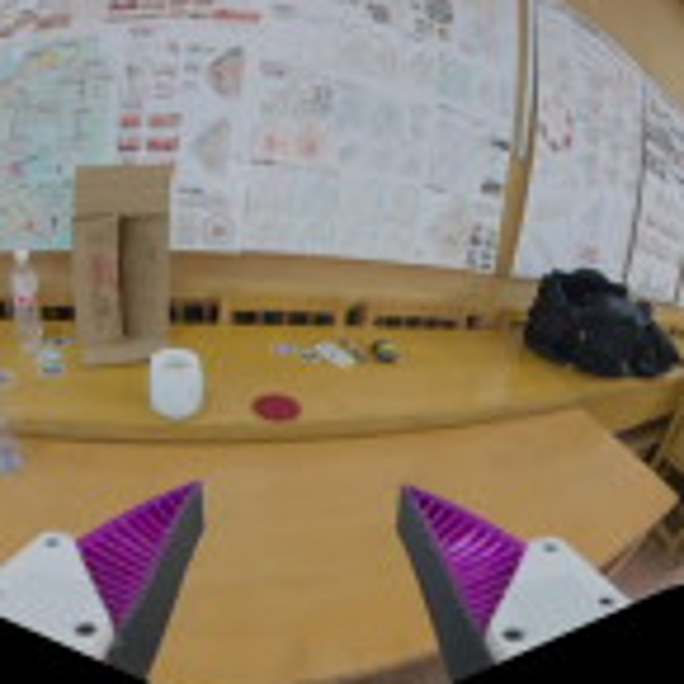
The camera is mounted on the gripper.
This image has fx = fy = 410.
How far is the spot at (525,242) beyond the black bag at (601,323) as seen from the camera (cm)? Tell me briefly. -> Roughly 26.3 cm farther from the camera.
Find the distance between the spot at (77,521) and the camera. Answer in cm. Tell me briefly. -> It's about 45.5 cm away.
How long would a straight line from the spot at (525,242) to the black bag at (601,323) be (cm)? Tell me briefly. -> approx 41.4 cm
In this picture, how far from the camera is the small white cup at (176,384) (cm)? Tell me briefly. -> Somewhere near 62.3 cm.
